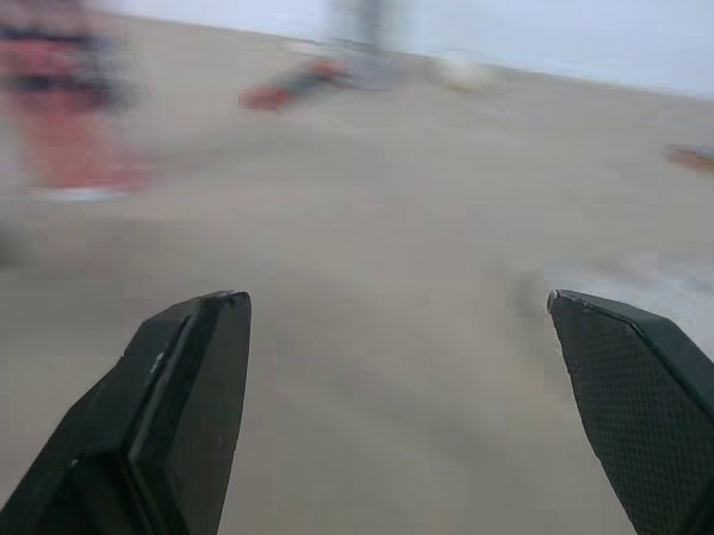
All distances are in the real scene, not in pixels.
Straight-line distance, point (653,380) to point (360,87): 43.8 cm.
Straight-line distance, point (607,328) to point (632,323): 0.6 cm.
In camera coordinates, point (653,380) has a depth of 6.8 cm.
